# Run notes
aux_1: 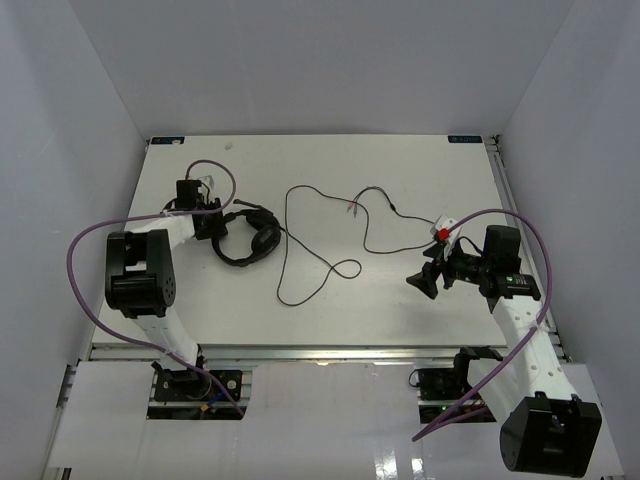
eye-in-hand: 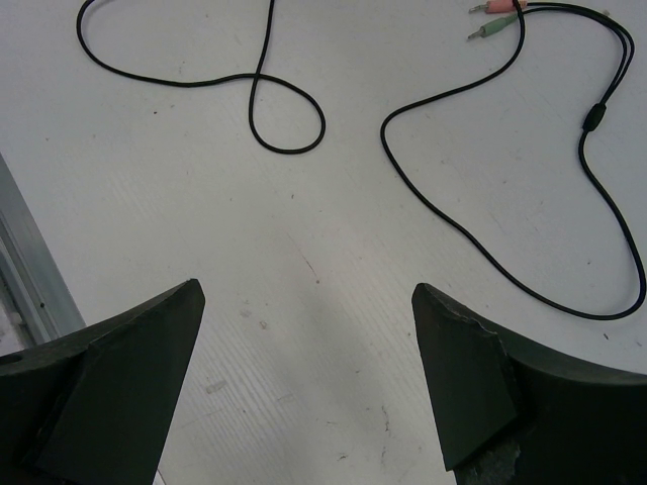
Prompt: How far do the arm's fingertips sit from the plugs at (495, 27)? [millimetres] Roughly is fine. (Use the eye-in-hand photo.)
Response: 298 mm

